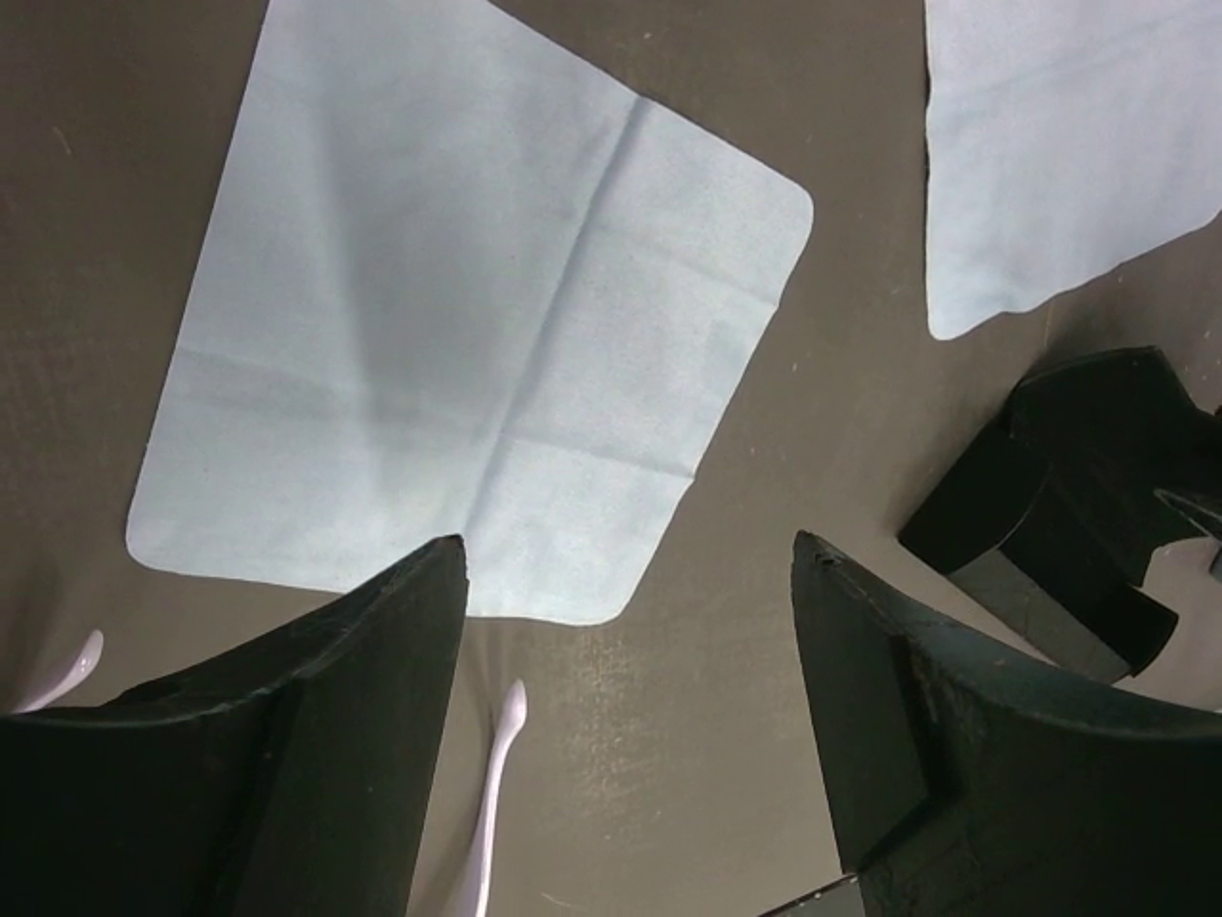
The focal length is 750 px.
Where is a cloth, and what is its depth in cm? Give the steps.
Location: (485, 295)
Edges: (203, 252), (728, 397)
Size in the image = √((728 − 203)² + (397 − 252)²) = 545 px
True size ≈ 13.4 cm
Depth = focal length × true size ÷ size in the image = 750 × 13.4 ÷ 545 = 18.4 cm
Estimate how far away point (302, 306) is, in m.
0.158
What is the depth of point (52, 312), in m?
0.141
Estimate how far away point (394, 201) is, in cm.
15.7
